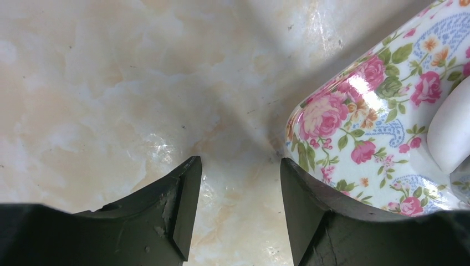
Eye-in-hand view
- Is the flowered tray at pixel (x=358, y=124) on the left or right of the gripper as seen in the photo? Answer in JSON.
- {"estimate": "right"}
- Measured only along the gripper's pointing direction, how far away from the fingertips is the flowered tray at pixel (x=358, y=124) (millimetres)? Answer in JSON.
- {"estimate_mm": 16}
